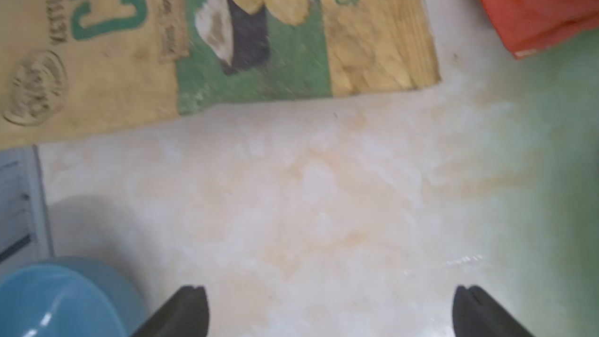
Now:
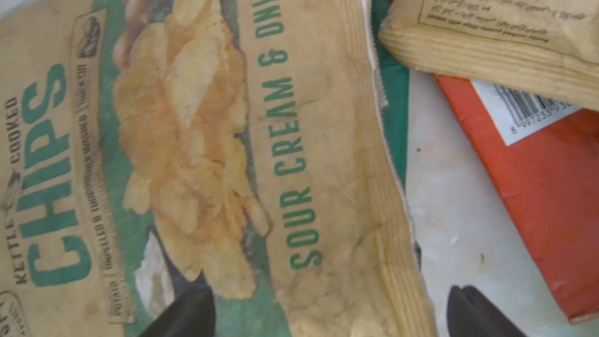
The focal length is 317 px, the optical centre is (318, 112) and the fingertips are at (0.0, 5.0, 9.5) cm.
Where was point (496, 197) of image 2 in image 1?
[469, 12]
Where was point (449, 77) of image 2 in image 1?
out of view
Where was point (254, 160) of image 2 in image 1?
out of view
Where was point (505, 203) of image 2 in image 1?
out of view
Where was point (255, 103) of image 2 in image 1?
out of view
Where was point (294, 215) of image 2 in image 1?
out of view
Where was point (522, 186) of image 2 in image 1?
out of view
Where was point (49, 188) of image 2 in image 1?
out of view
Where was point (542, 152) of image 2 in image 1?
out of view
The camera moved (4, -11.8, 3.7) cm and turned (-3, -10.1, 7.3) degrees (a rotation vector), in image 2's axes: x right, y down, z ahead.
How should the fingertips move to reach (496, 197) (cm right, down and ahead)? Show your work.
In image 1: (469, 12)
Lens distortion: small
Corrected for the turn = (469, 12) rotated by (3, 10.1, -7.3) degrees = (531, -43)
Shift in y = -43 - 197 = -240 px
Pixels from centre = -43 - 112 = -155 px
Depth = (focal length * move down - pixels from centre * move ahead) / shift = (317 * (-11.8) - (-155) * 3.7) / (-240) = (-3740.6 - (-573.5)) / (-240) = -3167.1 / (-240) = 13.2 cm
Right of the camera ~ 7.4 cm
Down from the camera ~ 3.3 cm
From the fingertips = (right, down, depth) - fingertips = (7.4, 3.3, 13.2) - (0.0, 5.0, 9.5) = (7.4, -1.7, 3.7) cm
Would closing now pinch that exact spot? no
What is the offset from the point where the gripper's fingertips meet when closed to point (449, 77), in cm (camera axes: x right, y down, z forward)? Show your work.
In image 1: out of view, so can't triangulate
Depth ~ 13.2 cm
Right of the camera = (x - centre x) * depth / focal length = (449 - 318) * 13.2 / 317 = 5.5 cm
Down from the camera = (y - centre y) * depth / focal length = (77 - 112) * 13.2 / 317 = -1.5 cm
From the fingertips = (right, down, depth) - fingertips = (5.5, -1.5, 13.2) - (0.0, 5.0, 9.5) = (5.5, -6.5, 3.7) cm
Would closing now pinch that exact spot? no
